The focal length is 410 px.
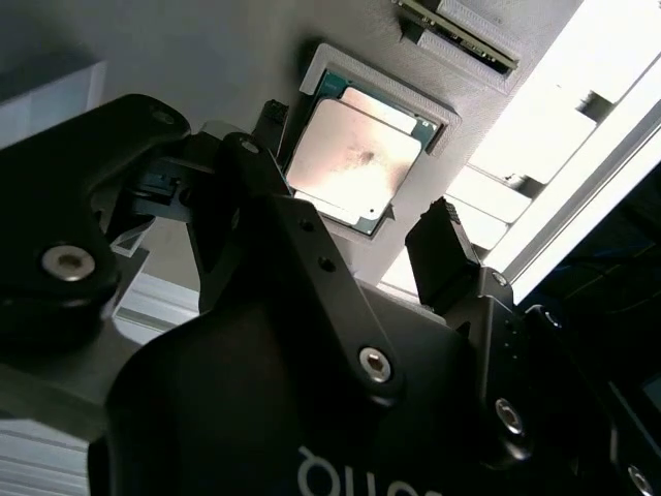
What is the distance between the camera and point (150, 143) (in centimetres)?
9.3

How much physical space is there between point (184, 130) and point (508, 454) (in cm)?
10.0

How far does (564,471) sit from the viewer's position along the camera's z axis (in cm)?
8.0

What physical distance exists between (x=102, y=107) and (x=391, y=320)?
0.271 feet

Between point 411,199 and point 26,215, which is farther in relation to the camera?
point 411,199

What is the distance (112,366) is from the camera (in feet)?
0.209

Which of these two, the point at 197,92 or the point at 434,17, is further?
the point at 197,92

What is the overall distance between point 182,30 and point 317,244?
0.104m

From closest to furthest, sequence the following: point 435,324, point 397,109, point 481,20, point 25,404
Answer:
1. point 25,404
2. point 435,324
3. point 481,20
4. point 397,109

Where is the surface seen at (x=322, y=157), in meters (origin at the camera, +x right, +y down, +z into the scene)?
(-0.002, -0.033, 0.153)

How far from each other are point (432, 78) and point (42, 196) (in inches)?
5.16

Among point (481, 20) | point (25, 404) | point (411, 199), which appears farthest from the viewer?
point (411, 199)

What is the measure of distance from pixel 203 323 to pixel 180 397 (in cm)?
1.5

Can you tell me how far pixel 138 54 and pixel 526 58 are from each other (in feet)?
0.460

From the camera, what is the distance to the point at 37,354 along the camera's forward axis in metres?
0.060

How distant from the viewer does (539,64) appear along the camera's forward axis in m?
0.155

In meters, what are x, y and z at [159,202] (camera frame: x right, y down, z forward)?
(-0.042, -0.011, 0.102)

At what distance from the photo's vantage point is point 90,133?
86 millimetres

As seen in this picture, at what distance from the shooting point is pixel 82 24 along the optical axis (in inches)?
5.54

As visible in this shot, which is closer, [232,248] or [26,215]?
[26,215]

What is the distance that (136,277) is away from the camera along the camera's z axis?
207 millimetres

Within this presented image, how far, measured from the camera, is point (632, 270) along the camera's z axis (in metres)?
1.214

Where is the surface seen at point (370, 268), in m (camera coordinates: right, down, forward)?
(0.020, 0.011, 0.200)
